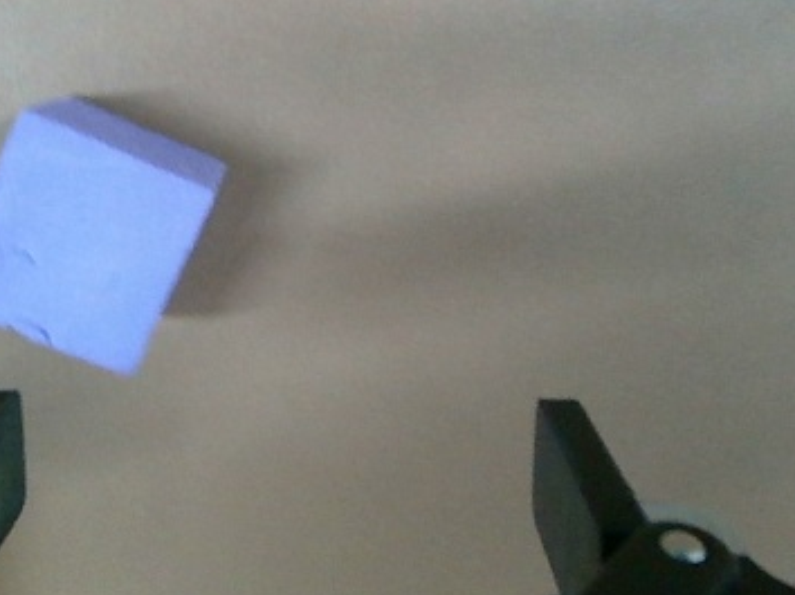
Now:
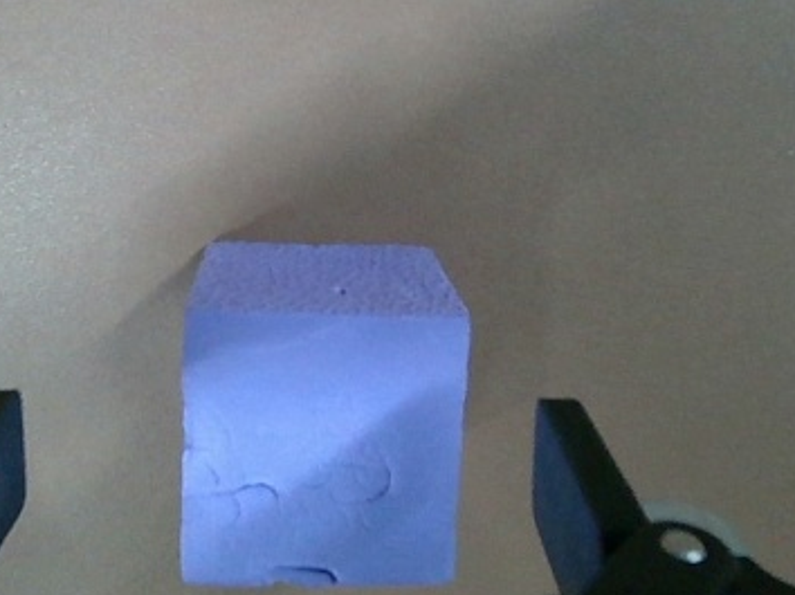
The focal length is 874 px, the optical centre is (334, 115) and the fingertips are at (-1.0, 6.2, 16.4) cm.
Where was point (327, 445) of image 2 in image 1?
[82, 243]
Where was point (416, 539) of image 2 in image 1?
[118, 332]
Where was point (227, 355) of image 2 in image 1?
[39, 153]
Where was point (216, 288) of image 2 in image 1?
[53, 110]
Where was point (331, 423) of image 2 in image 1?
[91, 229]
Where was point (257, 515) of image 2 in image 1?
[14, 272]
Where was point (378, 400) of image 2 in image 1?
[129, 226]
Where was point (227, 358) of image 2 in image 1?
[39, 154]
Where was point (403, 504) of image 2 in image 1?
[118, 304]
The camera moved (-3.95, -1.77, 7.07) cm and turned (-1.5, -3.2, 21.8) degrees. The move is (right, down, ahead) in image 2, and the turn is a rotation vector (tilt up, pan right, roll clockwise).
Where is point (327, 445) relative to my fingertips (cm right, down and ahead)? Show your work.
In image 1: (82, 243)
Lens distortion: small
With the camera's turn undone = (82, 243) rotated by (1.5, 3.2, -21.8) degrees = (194, 293)
Parallax in y = 293 - 445 = -152 px
Pixels from centre = 293 - 115 = 178 px
Depth = (focal length * move down - pixels from centre * move ahead) / parallax = (874 * (-1.77) - 178 * 7.07) / (-152) = (-1546.98 - 1258.46) / (-152) = -2805.44 / (-152) = 18.5 cm
Right of the camera = (x - centre x) * depth / focal length = (327 - 334) * 18.5 / 874 = -0.1 cm
Down from the camera = (y - centre y) * depth / focal length = (445 - 115) * 18.5 / 874 = 7.0 cm
From the fingertips = (right, down, depth) - fingertips = (-0.1, 7.0, 18.5) - (-1.0, 6.2, 16.4) = (0.9, 0.8, 2.1) cm
Would the fingertips close on that exact spot? no
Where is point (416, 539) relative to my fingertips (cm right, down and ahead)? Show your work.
In image 1: (118, 332)
Lens distortion: small
With the camera's turn undone = (118, 332) rotated by (1.5, 3.2, -21.8) degrees = (259, 361)
Parallax in y = 361 - 539 = -178 px
Pixels from centre = 361 - 115 = 246 px
Depth = (focal length * move down - pixels from centre * move ahead) / parallax = (874 * (-1.77) - 246 * 7.07) / (-178) = (-1546.98 - 1739.22) / (-178) = -3286.2 / (-178) = 18.5 cm
Right of the camera = (x - centre x) * depth / focal length = (416 - 334) * 18.5 / 874 = 1.7 cm
Down from the camera = (y - centre y) * depth / focal length = (539 - 115) * 18.5 / 874 = 9.0 cm
From the fingertips = (right, down, depth) - fingertips = (1.7, 9.0, 18.5) - (-1.0, 6.2, 16.4) = (2.7, 2.8, 2.1) cm
Would the fingertips close on that exact spot? no
